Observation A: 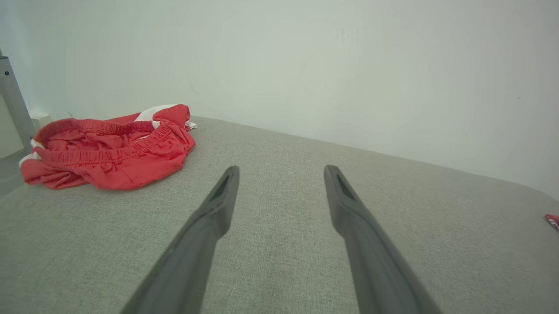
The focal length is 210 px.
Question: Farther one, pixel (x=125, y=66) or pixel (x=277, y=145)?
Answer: pixel (x=125, y=66)

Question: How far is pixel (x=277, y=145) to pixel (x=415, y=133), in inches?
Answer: 19.1 inches

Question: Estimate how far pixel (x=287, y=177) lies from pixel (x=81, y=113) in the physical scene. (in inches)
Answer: 33.3 inches

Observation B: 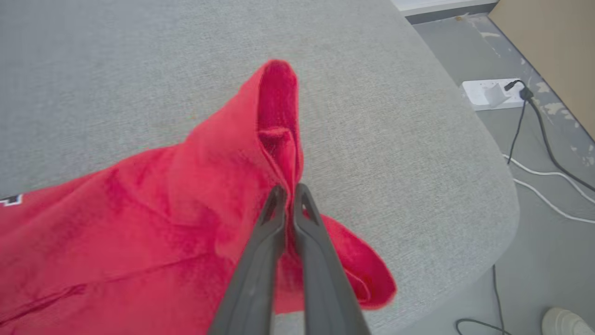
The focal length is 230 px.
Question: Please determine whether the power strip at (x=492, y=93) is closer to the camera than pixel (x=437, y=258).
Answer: no

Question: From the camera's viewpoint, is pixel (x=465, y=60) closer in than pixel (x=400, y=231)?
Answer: no

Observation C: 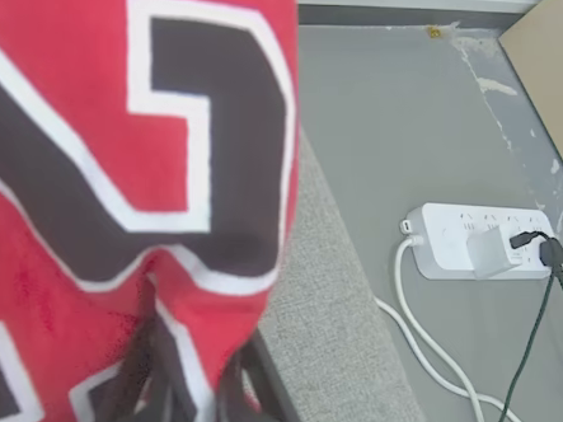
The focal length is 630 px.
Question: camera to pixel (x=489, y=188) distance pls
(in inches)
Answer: 33.8 inches

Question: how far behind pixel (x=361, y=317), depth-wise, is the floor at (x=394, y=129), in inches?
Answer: 22.2 inches

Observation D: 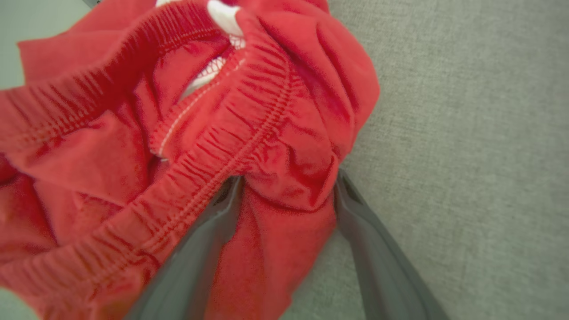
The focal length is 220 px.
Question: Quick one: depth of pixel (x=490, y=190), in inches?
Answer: 2.9 inches

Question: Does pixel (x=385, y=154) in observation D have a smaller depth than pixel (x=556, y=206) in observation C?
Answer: yes

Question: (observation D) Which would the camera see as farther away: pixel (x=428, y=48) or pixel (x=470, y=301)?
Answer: pixel (x=428, y=48)

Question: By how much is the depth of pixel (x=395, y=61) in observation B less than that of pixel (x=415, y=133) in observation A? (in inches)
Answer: 16.0 inches

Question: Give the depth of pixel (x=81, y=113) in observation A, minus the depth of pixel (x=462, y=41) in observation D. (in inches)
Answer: 24.5 inches

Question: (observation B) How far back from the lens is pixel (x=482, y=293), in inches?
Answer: 19.2 inches

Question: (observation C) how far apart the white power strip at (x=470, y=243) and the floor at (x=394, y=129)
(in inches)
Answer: 6.8 inches

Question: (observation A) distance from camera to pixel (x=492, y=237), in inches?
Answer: 11.2 inches

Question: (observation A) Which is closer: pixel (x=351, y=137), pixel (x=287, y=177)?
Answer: pixel (x=287, y=177)

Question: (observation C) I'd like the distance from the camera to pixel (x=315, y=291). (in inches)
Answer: 9.5 inches

